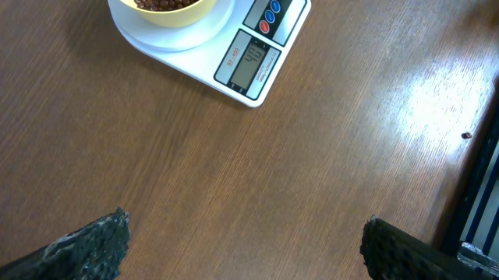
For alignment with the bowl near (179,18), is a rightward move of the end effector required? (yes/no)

No

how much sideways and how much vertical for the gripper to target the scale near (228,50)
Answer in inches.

1.0 left and 1.5 up

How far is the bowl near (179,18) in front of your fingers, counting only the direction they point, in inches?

7.8

